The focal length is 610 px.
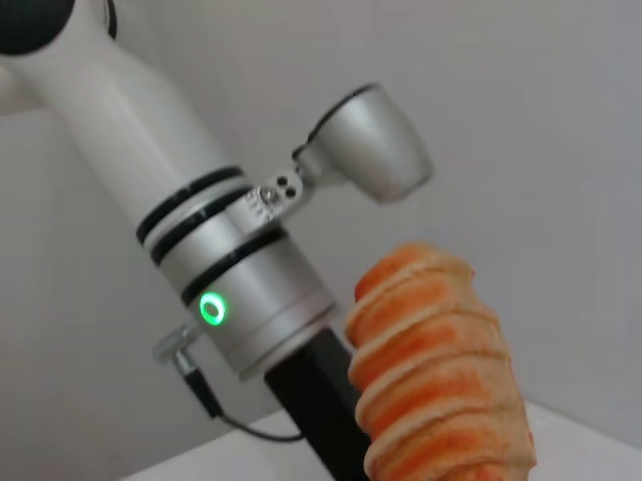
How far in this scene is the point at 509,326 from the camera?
619 mm

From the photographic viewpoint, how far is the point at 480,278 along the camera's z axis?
0.626 metres

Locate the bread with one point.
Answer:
(441, 376)
